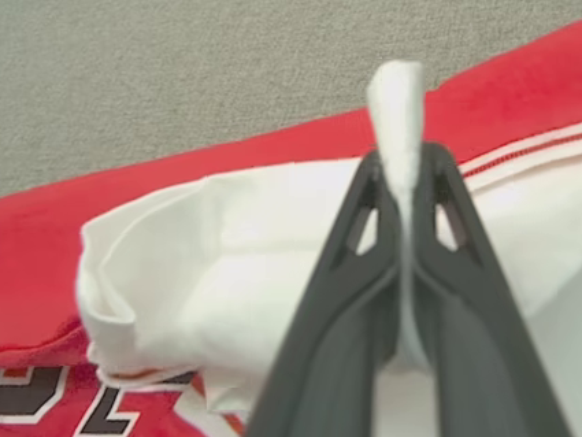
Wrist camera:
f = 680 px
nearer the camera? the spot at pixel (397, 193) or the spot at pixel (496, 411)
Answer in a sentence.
Pretty sure it's the spot at pixel (496, 411).
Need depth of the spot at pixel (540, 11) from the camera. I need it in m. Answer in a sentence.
It's 0.23 m away.
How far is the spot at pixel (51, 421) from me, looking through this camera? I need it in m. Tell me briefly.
Depth: 0.24 m.
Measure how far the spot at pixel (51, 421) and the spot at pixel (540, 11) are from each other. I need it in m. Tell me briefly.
Close to 0.22 m.
